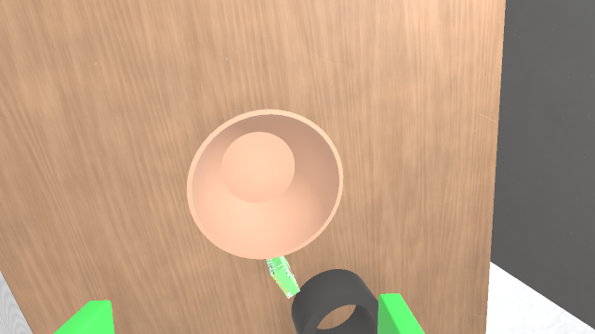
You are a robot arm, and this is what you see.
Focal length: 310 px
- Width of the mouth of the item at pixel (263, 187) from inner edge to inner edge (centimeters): 12.7cm
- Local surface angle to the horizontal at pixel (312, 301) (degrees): 90 degrees
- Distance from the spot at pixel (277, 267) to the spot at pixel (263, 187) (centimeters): 8.3cm
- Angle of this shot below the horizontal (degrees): 68 degrees
